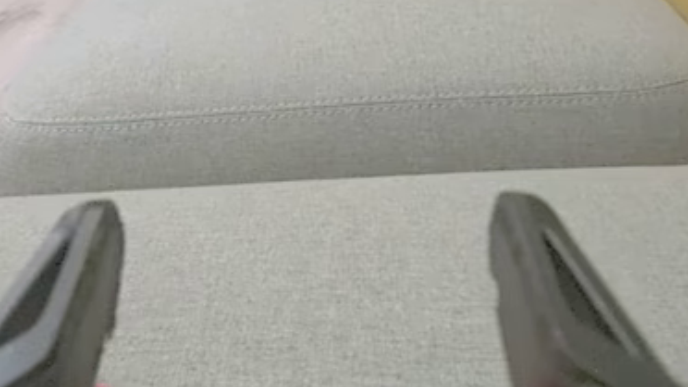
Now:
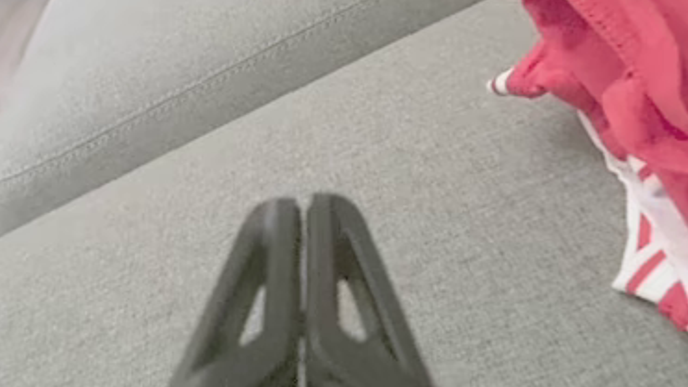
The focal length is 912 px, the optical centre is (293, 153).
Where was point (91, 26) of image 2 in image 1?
[174, 0]
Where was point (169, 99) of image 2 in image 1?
[231, 113]
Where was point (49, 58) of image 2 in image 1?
[119, 13]
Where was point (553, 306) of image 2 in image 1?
out of view
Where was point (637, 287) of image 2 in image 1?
out of view
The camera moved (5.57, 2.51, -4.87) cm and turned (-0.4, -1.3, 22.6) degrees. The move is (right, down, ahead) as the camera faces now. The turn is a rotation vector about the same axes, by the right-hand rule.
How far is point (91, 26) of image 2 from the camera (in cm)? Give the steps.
Match in image 1: (174, 0)
Lens distortion: small
Without the rotation = (174, 0) rotated by (0.4, 1.3, -22.6) degrees = (144, 47)
Shift in x = 144 − 91 = 53 px
Pixels from centre = 144 − 293 = -149 px
Depth = (focal length × move right − pixels from centre × move ahead) ÷ shift = (912 × 5.57 − (-149) × (-4.87)) ÷ 53 = (5079.84 − 725.63) ÷ 53 = 4354.21 ÷ 53 = 82.2 cm
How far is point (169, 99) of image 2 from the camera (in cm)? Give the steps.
Match in image 1: (231, 113)
Lens distortion: small
Without the rotation = (231, 113) rotated by (0.4, 1.3, -22.6) degrees = (239, 130)
Shift in x = 239 − 169 = 70 px
Pixels from centre = 239 − 293 = -54 px
Depth = (focal length × move right − pixels from centre × move ahead) ÷ shift = (912 × 5.57 − (-54) × (-4.87)) ÷ 70 = (5079.84 − 262.98) ÷ 70 = 4816.86 ÷ 70 = 68.8 cm
